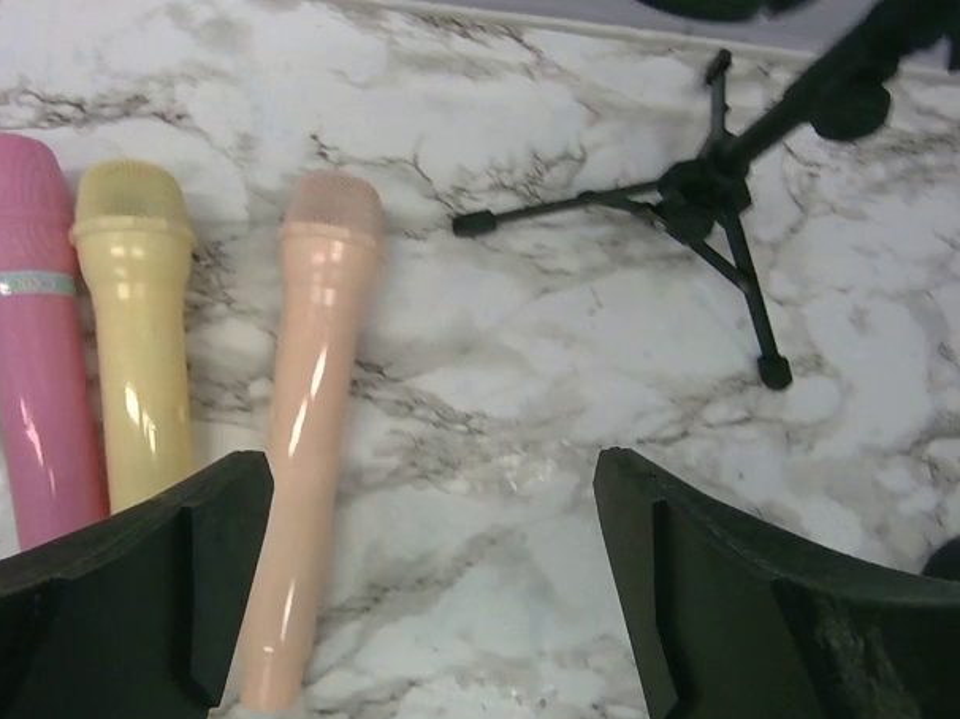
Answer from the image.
Prompt: Poking the microphone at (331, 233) so it moves toward the image's vertical centre line: right or left side?
Response: left

Prompt: Would nudging the camera leftward bring the microphone closer to the middle of the view?
Response: yes

